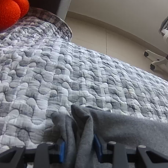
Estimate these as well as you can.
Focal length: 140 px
What depth would a depth sensor at the camera report for the point at (165, 130)?
around 0.178 meters
Tell me which of the grey garment located at (137, 128) and the quilted bed located at (18, 86) is more distant from the lens.
the quilted bed
How far away does the point at (157, 100) sit from the point where this was shot?
around 0.294 meters
Give the depth of the point at (155, 6) relative to the camera.
around 1.612 meters
